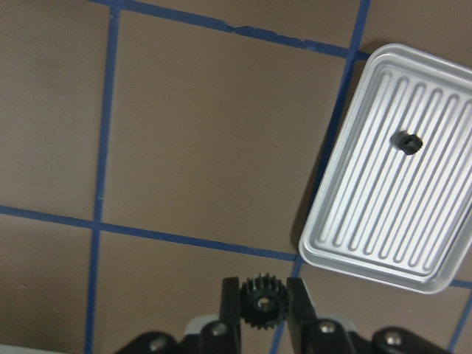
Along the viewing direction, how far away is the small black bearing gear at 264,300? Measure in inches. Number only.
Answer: 5.5
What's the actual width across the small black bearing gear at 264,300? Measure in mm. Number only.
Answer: 18
